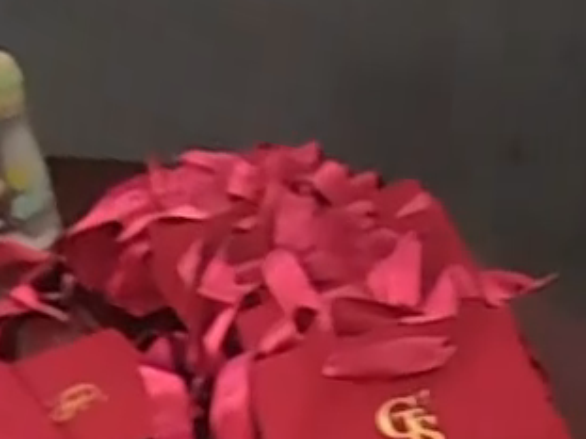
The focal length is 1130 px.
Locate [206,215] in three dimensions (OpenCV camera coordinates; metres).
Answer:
(-0.053, -0.002, 0.714)

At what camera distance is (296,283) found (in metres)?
0.62

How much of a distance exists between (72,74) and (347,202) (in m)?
0.48

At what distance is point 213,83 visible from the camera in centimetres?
111.4

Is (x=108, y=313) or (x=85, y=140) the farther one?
(x=85, y=140)

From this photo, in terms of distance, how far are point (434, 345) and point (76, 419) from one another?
0.760 ft

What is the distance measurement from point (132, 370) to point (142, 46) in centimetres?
41.4

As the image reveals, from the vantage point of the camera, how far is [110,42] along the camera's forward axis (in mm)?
1033

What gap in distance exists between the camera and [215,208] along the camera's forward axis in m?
0.72

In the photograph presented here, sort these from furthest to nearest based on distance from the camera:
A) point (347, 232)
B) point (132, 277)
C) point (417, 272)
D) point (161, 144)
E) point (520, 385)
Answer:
point (161, 144) > point (132, 277) > point (347, 232) > point (417, 272) > point (520, 385)

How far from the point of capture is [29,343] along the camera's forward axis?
2.679 feet

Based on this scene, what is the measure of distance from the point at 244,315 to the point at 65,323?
22.8cm

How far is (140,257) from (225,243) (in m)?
0.10

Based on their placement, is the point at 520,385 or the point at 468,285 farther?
the point at 468,285

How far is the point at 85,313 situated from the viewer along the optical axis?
82.2 cm

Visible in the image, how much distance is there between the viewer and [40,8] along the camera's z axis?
1.03m

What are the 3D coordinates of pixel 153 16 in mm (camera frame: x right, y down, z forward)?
(-112, -166, 964)

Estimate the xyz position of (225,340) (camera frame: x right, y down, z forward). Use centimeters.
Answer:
(-3.7, 6.7, 63.7)

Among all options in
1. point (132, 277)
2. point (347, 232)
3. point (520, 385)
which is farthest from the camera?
point (132, 277)

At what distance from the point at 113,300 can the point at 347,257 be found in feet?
0.67

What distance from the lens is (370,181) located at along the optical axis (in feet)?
2.36

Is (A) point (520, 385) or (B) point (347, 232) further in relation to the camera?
(B) point (347, 232)

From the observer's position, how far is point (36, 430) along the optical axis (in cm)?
66.7
